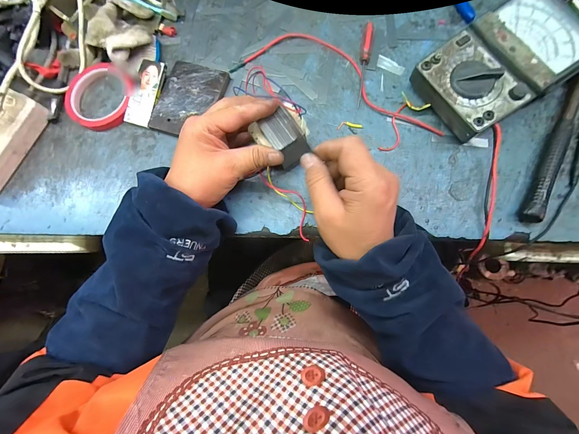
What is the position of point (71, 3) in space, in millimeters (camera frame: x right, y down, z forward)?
(-326, -320, 391)

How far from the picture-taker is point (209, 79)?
1.170ft

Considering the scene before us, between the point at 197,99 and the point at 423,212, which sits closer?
the point at 423,212

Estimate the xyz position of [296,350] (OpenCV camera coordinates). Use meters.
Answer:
(0.006, 0.108, 0.212)

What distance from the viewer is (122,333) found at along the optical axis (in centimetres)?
26.7

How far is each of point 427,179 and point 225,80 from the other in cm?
29.3

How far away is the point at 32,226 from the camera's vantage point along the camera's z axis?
1.160ft

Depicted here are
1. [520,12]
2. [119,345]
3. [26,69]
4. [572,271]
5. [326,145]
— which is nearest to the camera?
[326,145]

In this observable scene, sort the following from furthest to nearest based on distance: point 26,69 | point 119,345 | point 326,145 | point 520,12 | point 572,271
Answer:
point 572,271
point 26,69
point 520,12
point 119,345
point 326,145

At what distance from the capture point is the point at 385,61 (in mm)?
350

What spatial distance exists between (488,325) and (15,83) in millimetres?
1488

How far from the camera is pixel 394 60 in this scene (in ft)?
1.152

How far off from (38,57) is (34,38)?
0.047 meters

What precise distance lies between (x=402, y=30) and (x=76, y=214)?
19.99 inches

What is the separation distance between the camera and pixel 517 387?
25.5 centimetres

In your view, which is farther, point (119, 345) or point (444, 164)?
point (444, 164)

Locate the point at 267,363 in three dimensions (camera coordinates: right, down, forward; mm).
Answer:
(-17, 114, 203)

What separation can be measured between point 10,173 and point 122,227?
9.75 inches

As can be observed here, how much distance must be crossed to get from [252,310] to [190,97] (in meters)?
0.297

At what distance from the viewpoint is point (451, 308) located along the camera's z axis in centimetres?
26.3

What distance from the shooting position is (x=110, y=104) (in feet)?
1.245

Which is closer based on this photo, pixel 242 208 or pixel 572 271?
pixel 242 208

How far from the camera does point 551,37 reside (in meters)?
0.291
